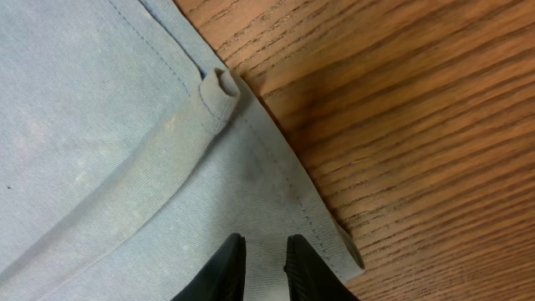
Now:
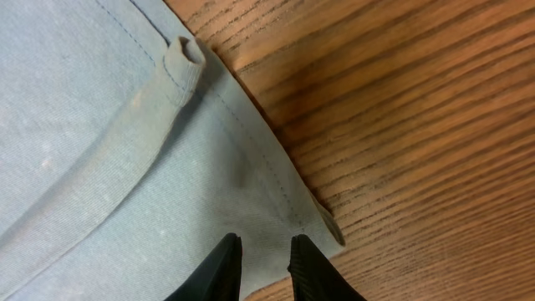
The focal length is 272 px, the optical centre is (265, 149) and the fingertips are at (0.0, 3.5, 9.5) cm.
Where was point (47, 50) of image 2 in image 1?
[89, 75]
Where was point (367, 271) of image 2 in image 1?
[385, 291]
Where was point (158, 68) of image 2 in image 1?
[194, 96]
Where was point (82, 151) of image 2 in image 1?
[113, 168]
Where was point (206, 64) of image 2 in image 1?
[240, 96]
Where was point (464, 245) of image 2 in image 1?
[484, 269]
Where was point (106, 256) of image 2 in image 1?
[130, 268]
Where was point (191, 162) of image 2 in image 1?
[216, 182]
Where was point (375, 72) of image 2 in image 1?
[396, 98]
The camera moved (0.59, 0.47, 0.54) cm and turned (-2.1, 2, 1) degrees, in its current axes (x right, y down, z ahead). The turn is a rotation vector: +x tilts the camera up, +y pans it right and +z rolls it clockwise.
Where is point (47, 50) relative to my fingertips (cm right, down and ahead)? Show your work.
In image 1: (89, 75)
Lens distortion: small
With the camera's turn undone = (89, 75) rotated by (2.1, -2, -1) degrees = (72, 66)
Shift in x = 72 - 47 = 25 px
Pixels from centre = 72 - 265 = -193 px
Depth = (focal length * move right - pixels from centre * move ahead) / shift = (272 * 0.59 - (-193) * 0.54) / 25 = (160.48 - (-104.22)) / 25 = 264.7 / 25 = 10.6 cm
Right of the camera = (x - centre x) * depth / focal length = (47 - 265) * 10.6 / 272 = -8.5 cm
Down from the camera = (y - centre y) * depth / focal length = (50 - 149) * 10.6 / 272 = -3.9 cm
From the fingertips = (right, down, depth) - fingertips = (-8.5, -3.9, 10.6) - (0.0, 3.5, 9.5) = (-8.5, -7.4, 1.1) cm
Between the fingers? no
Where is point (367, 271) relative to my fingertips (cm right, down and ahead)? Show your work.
In image 1: (385, 291)
Lens distortion: small
With the camera's turn undone = (385, 291) rotated by (2.1, -2, -1) degrees = (374, 275)
Shift in x = 374 - 367 = 7 px, too small to triangulate
Depth by eye ~ 13.3 cm
Right of the camera = (x - centre x) * depth / focal length = (367 - 265) * 13.3 / 272 = 5.0 cm
Down from the camera = (y - centre y) * depth / focal length = (271 - 149) * 13.3 / 272 = 6.0 cm
From the fingertips = (right, down, depth) - fingertips = (5.0, 6.0, 13.3) - (0.0, 3.5, 9.5) = (5.0, 2.5, 3.8) cm
Between the fingers? no
